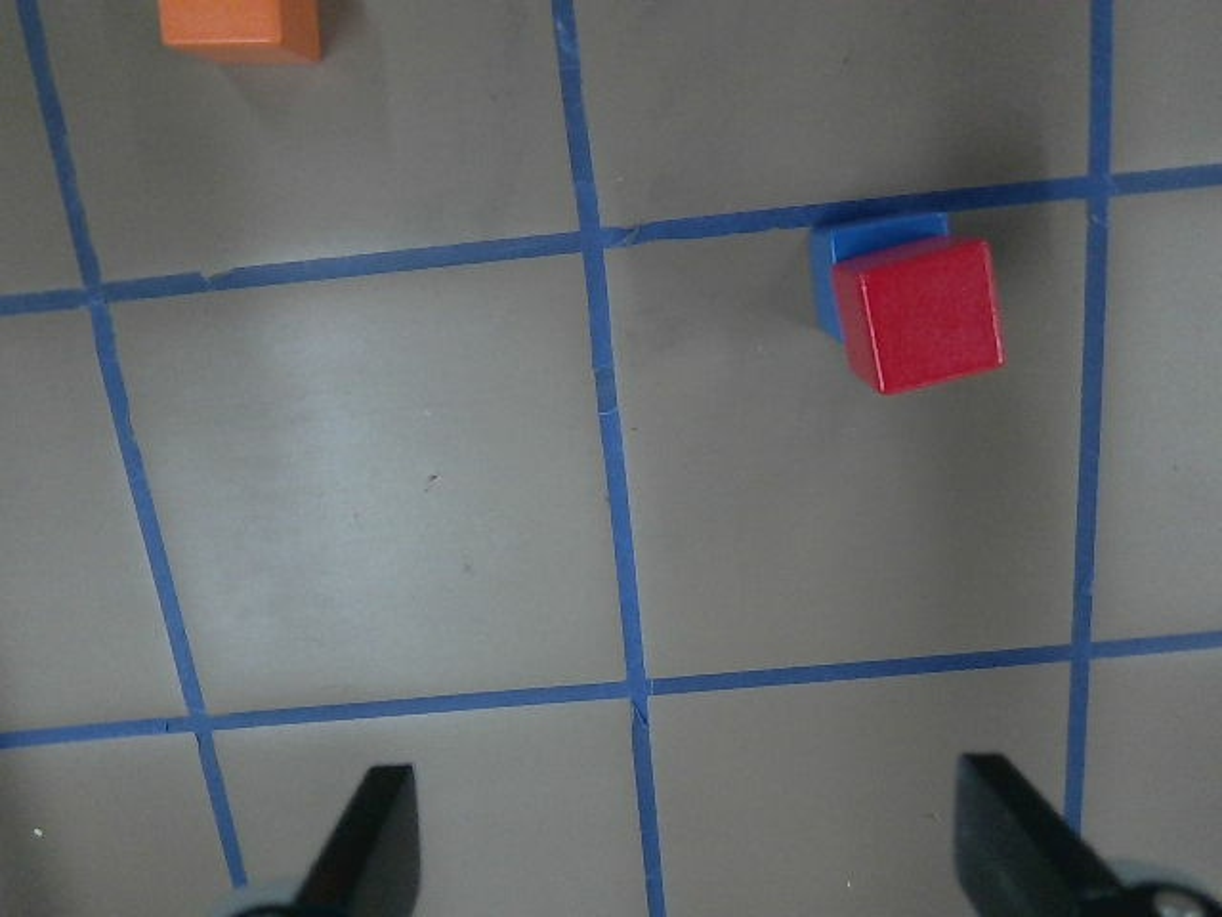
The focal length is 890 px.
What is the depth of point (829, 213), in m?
0.419
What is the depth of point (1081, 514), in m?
0.456
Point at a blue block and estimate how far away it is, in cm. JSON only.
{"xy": [833, 243], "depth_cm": 37.6}
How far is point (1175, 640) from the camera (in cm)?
47.4
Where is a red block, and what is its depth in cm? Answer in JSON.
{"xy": [919, 300], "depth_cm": 33.7}
